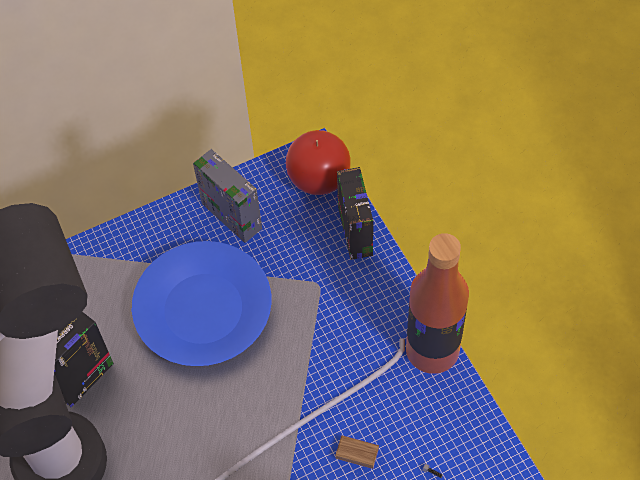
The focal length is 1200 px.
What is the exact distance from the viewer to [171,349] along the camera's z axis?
133.6 cm

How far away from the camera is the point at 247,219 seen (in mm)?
1384

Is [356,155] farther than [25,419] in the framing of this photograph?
Yes

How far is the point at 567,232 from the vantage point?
2.111 metres

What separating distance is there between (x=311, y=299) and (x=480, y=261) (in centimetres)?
76.6

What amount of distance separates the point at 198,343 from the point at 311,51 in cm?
110.0

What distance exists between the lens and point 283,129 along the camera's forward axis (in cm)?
224.1

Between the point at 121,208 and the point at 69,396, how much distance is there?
29.57 inches

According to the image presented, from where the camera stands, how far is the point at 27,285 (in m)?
0.915

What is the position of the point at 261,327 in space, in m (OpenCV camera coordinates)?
(-0.065, 0.098, 1.340)

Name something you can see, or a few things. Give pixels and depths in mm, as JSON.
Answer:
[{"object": "box", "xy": [228, 195], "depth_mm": 1349}, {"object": "plate", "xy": [201, 303], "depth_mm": 1375}]

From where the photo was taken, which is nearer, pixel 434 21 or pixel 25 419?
pixel 25 419

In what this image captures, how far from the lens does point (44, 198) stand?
1894 mm

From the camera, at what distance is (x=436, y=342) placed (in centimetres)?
125.8

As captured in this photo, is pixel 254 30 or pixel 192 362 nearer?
pixel 192 362

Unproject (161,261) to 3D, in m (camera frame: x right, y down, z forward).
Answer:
(-0.183, 0.025, 1.388)

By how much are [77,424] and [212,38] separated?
71.2cm

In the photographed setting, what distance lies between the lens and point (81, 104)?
69.15 inches
